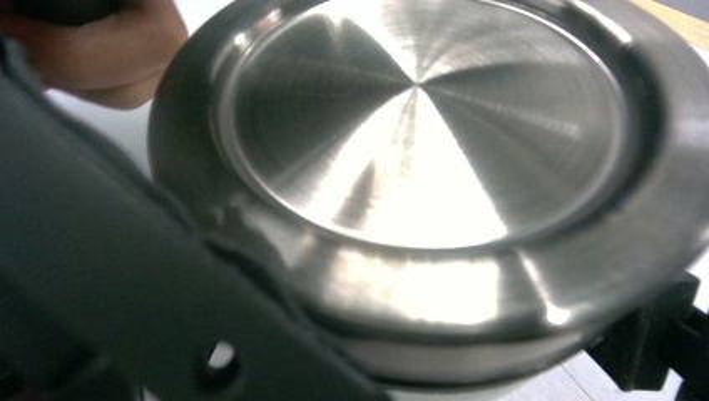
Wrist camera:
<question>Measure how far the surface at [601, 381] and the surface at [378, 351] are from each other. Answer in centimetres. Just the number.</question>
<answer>16.7</answer>
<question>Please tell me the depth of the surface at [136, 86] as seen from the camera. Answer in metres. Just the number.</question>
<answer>0.129</answer>
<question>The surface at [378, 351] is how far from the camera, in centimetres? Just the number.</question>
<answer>4.3</answer>
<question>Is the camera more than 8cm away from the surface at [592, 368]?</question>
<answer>Yes.</answer>
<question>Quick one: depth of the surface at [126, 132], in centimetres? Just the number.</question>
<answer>26.1</answer>
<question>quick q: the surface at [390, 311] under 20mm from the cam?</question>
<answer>No.</answer>
